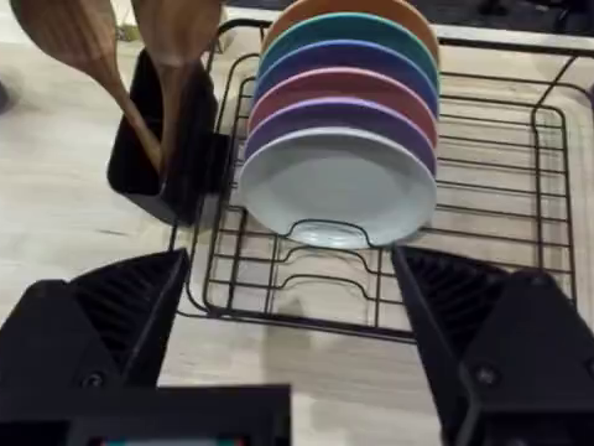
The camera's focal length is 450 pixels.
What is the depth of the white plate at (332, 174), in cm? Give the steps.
Real size ≈ 17.1 cm
Opposite edges: (240, 188), (434, 188)
Size in pixels = 434 − 240 = 194 px
Depth = focal length × real size ÷ size in pixels = 450 × 17.1 ÷ 194 = 39.7 cm
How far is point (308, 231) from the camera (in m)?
0.473
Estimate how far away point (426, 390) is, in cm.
44.0
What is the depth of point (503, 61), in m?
0.550
